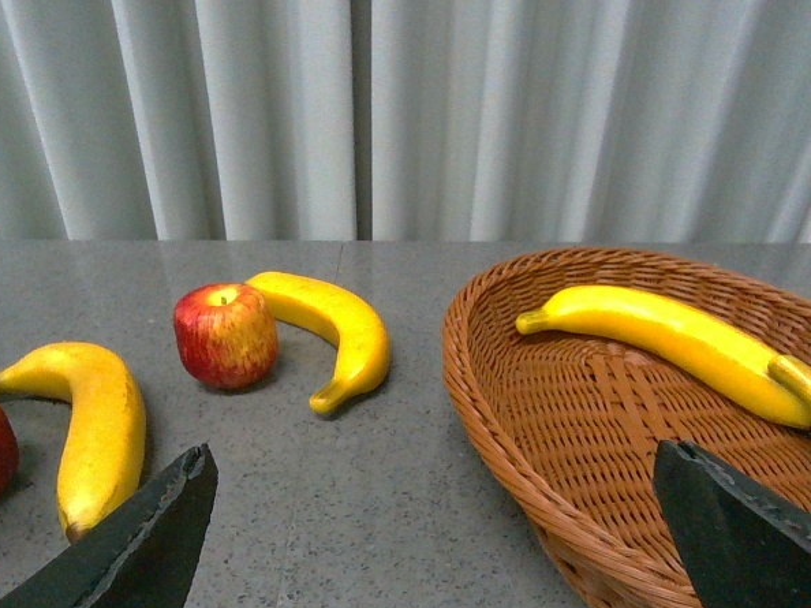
sideways offset the banana at (675,335) vs gripper
(A) left 20cm
(B) right 20cm
(B) right 20cm
Straight-line distance, gripper fingertips to the basket at (552,452)?
(A) 40cm
(B) 23cm
(B) 23cm
How much further along its pointing direction must the tool tip go to reach the level of the banana at (675,335)?
(A) 25cm
(B) 40cm
(A) 25cm
